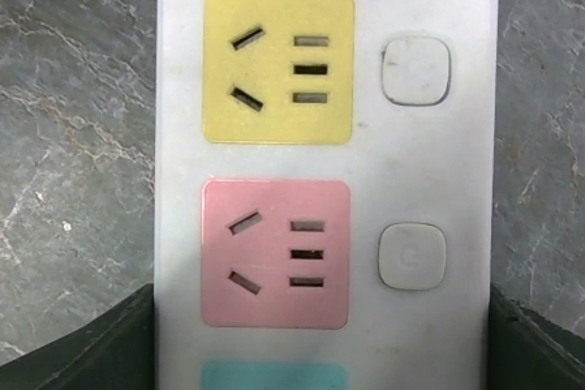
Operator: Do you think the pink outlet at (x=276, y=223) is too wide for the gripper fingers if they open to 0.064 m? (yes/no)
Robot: no
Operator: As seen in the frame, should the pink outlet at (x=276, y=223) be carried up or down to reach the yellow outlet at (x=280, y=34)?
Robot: up
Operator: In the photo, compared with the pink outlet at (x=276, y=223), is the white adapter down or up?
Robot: up
